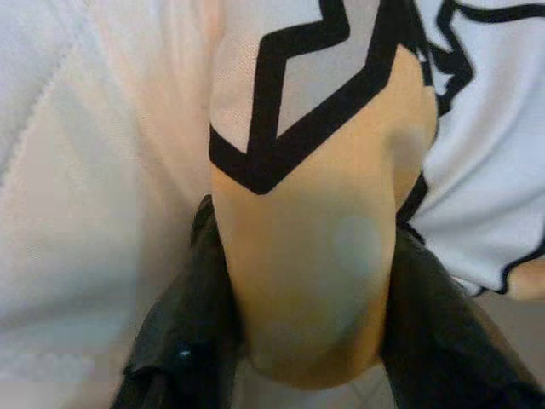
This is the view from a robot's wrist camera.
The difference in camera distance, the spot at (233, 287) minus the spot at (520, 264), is -1.4 in.
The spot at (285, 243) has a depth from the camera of 2.5 in.
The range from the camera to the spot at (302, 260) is 2.5 in.
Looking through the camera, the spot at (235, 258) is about 2.6 in away.
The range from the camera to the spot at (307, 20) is 2.4 in.
